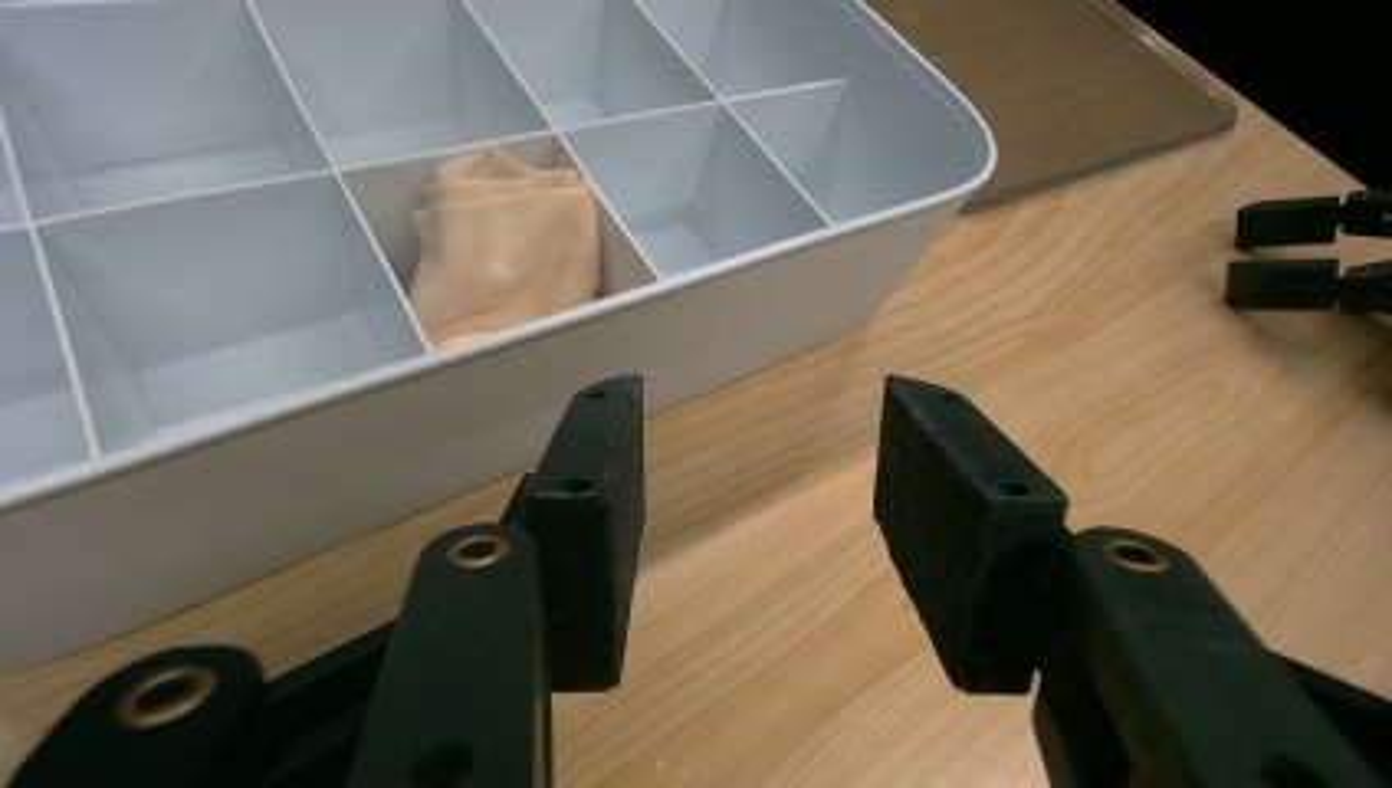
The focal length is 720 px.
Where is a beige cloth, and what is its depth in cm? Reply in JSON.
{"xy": [510, 215], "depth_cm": 18.7}
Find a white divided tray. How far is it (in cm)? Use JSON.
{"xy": [257, 93], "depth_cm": 22.7}
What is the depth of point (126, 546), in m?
0.133
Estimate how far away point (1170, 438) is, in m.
0.284
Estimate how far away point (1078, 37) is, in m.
0.474
